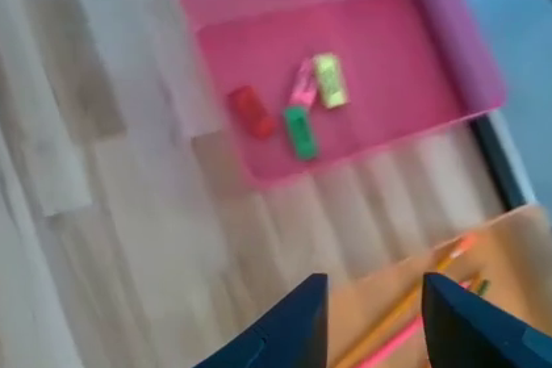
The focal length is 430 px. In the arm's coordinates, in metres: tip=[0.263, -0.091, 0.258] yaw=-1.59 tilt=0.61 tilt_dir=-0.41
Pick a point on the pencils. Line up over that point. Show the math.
Pencils: at (454, 255)
Where the gripper would land: (272, 300)
Gap right in the image ≈ 0.176 m
Gap up in the image ≈ 0.043 m
Image right, in the arm's axes = (cos(yaw), sin(yaw)) = (cos(-1.59), sin(-1.59)) = (-0.019, -1.000)
Image up, in the arm's axes = (-sin(yaw), cos(yaw)) = (1.000, -0.019)
Move = gap right × image right + gap up × image up = 0.176 × (-0.019, -1.000) + 0.043 × (1.000, -0.019) = (0.040, -0.177) m
New position = tip + move = (0.263, -0.091) + (0.040, -0.177) = (0.303, -0.268) m
Length of the move = √(0.040² + (-0.177)²) = 0.181 m
Lined up to begin with (within 0.02 m)? 0.181 ≥ 0.02, so no
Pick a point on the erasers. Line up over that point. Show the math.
Erasers: at (300, 105)
Where the gripper would land: (272, 300)
Gap right in the image ≈ 0.019 m
Gap up in the image ≈ 0.178 m
Image right, in the arm's axes = (cos(yaw), sin(yaw)) = (cos(-1.59), sin(-1.59)) = (-0.019, -1.000)
Image up, in the arm's axes = (-sin(yaw), cos(yaw)) = (1.000, -0.019)
Move = gap right × image right + gap up × image up = 0.019 × (-0.019, -1.000) + 0.178 × (1.000, -0.019) = (0.178, -0.022) m
New position = tip + move = (0.263, -0.091) + (0.178, -0.022) = (0.441, -0.113) m
Length of the move = √(0.178² + (-0.022)²) = 0.179 m
Lined up to begin with (within 0.02 m)? 0.179 ≥ 0.02, so no
